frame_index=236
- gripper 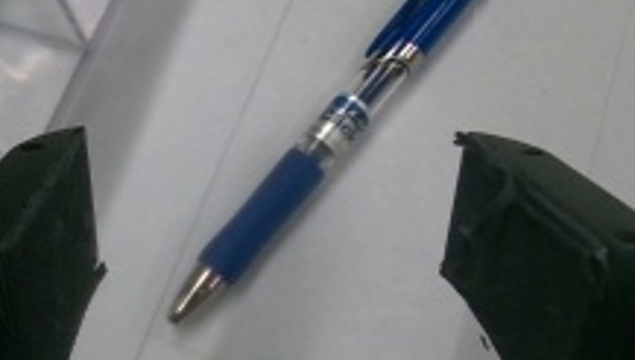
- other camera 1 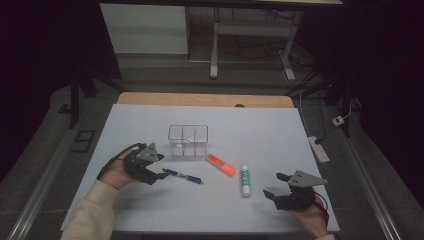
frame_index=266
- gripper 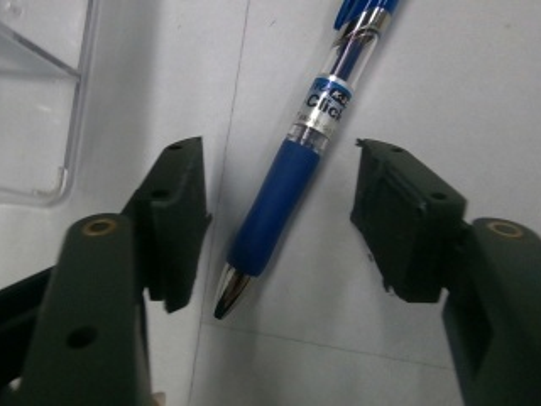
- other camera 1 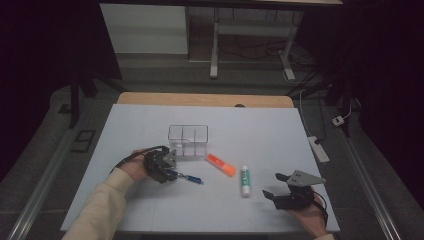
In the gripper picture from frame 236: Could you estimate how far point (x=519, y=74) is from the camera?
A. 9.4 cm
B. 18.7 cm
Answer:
B.
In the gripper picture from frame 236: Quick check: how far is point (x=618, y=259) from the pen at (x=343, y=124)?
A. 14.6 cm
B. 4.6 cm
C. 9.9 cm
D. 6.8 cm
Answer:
C.
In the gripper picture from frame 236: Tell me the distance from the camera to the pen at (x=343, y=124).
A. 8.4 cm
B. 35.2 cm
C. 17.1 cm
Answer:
C.
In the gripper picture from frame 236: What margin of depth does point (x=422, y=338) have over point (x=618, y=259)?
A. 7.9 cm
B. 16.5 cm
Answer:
A.
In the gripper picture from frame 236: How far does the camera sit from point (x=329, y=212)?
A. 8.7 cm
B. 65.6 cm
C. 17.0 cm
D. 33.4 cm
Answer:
C.
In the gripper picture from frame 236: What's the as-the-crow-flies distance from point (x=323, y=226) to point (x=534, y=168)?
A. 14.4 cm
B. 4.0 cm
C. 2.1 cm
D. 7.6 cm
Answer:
D.
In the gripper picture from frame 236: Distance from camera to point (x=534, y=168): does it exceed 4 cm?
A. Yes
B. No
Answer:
A.
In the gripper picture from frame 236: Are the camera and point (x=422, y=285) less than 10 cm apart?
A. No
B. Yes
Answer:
A.
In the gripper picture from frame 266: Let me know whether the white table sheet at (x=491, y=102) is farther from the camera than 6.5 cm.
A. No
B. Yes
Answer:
B.
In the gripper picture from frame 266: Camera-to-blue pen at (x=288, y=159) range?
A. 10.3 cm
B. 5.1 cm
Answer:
A.
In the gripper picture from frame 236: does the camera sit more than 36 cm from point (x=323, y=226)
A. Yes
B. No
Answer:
B.
